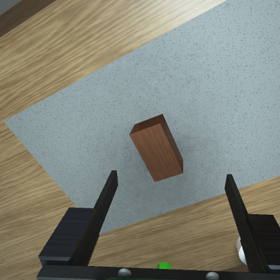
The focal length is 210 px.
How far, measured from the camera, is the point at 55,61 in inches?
10.76

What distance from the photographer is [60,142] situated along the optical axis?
325mm

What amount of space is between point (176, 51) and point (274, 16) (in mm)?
110

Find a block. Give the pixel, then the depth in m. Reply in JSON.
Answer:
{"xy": [157, 148], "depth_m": 0.260}

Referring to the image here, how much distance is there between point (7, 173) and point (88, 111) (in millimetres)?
184

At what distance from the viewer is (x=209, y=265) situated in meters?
0.396

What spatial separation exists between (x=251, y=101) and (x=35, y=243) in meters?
0.464

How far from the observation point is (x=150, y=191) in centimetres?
33.7

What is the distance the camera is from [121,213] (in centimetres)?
36.9

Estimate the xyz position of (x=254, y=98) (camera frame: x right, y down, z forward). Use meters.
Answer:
(0.145, -0.052, 0.245)

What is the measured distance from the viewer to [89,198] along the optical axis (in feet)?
1.197

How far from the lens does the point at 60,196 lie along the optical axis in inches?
14.71

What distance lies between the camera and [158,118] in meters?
0.267

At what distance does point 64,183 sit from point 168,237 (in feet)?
0.675

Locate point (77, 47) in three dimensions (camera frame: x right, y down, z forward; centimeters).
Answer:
(-7.2, -10.9, 26.1)
